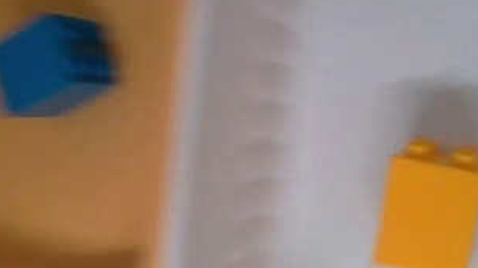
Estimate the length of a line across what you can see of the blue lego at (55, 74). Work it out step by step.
Real size ≈ 4.2 cm
Edges: (36, 19), (68, 109)
Size in pixels = sqrt((68 - 36)^2 + (109 - 19)^2) = 96 px
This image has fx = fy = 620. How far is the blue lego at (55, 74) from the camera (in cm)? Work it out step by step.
Distance = focal length * real size / size in pixels = 620 * 4.2 / 96 = 27.1 cm
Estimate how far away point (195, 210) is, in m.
0.207
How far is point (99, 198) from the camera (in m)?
0.285
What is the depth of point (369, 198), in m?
0.245
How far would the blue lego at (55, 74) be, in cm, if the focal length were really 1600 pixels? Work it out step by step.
Distance = focal length * real size / size in pixels = 1600 * 4.2 / 96 = 70.0 cm
